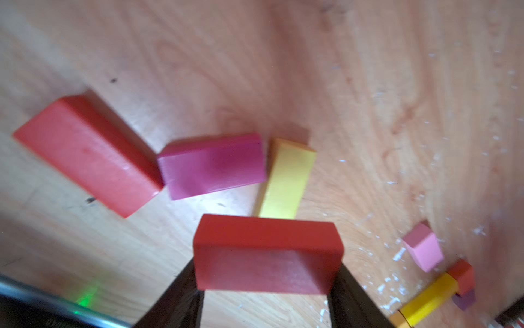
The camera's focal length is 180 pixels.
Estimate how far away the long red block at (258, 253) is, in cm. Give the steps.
True size ≈ 6.0 cm
Edges: (194, 251), (342, 257)
Size in pixels = sqrt((342 - 194)^2 + (257 - 251)^2) = 148 px
Depth = focal length * true size / size in pixels = 180 * 6.0 / 148 = 7.3 cm
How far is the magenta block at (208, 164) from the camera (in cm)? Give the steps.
True size ≈ 6.1 cm
Edges: (161, 174), (263, 154)
Size in pixels = sqrt((263 - 161)^2 + (174 - 154)^2) = 104 px
Depth = focal length * true size / size in pixels = 180 * 6.1 / 104 = 10.6 cm
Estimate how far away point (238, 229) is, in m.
0.077
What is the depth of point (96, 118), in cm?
9.5
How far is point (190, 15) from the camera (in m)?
0.094
